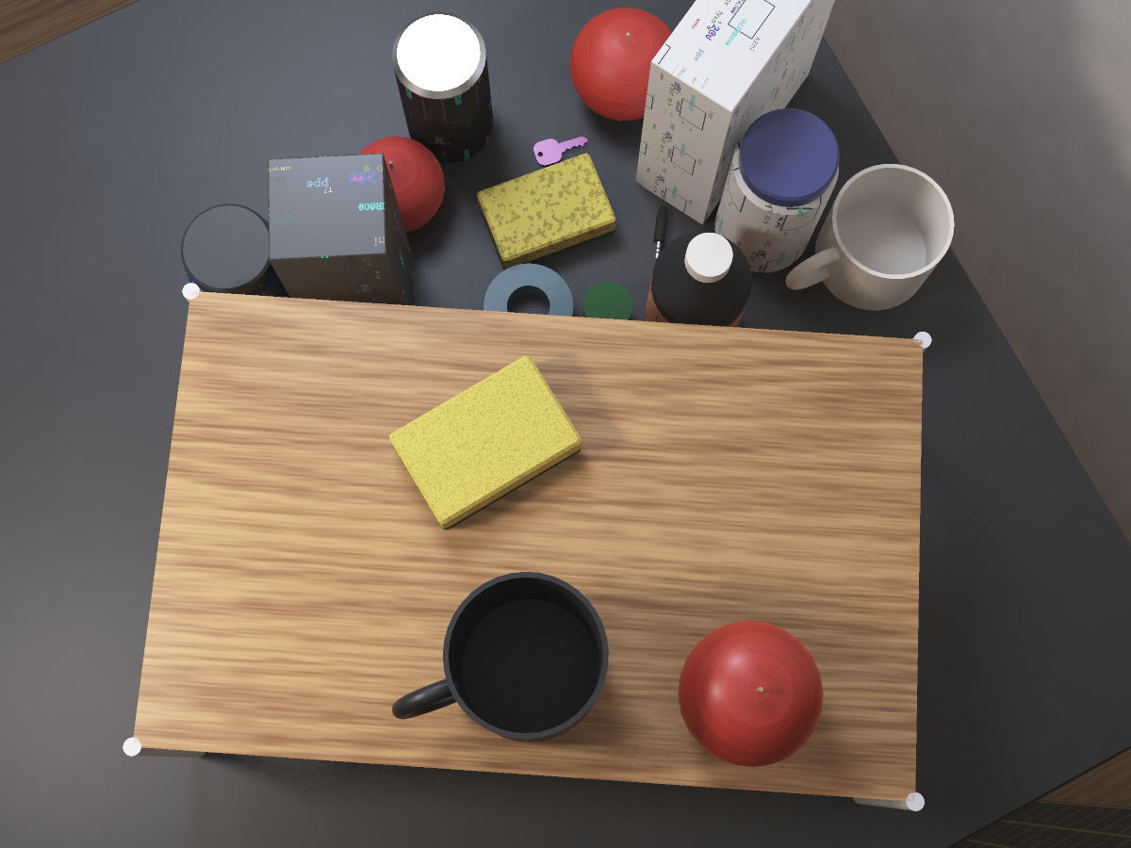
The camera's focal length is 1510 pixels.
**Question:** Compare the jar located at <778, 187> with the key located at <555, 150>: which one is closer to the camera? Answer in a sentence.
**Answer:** I'd say the jar.

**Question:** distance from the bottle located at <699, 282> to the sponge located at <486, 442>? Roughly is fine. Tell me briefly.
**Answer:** Just about 0.19 m.

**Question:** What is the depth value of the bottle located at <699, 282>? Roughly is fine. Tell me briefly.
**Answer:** 0.99 m, roughly.

